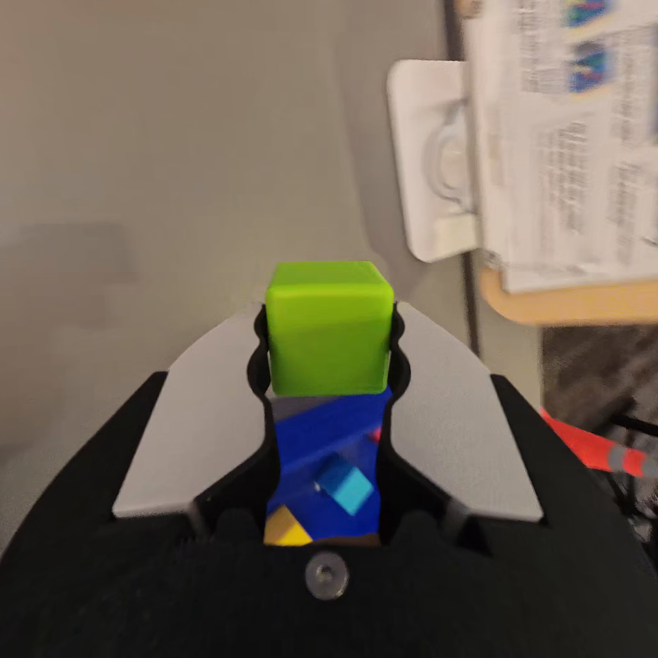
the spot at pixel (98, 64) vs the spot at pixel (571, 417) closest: The spot at pixel (98, 64).
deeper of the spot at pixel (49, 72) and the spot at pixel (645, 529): The spot at pixel (645, 529).
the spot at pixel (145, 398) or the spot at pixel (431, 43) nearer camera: The spot at pixel (145, 398).
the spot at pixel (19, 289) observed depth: 26.2 cm.
